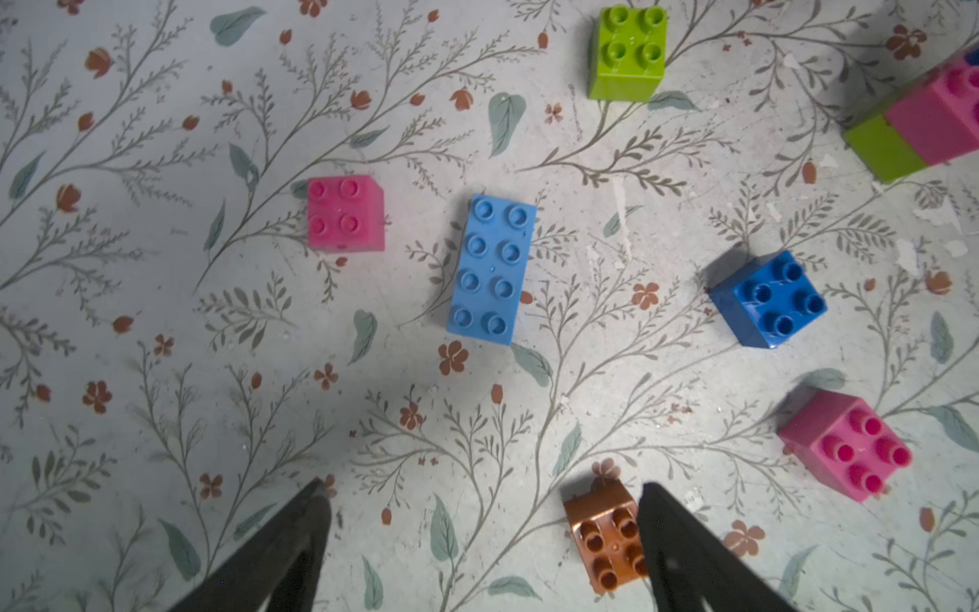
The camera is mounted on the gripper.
Relative to the hand, does the lego at (838, 436) fall on the left or right?
Answer:
right
After going 8 cm forward, am I still short of the pink brick at (344, 198)?
Answer:
yes
Give the along-axis distance from the fingertip plane to the lego at (838, 436). (in centimetres)
Answer:
4.9
In the robot's wrist image, does the tool tip move up or down to aim at the pink brick at (344, 198)?
Answer:
up
side-to-side offset of the orange plastic brick at (603, 513) from fingertips
(in centimetres)
Answer:
right 5.2
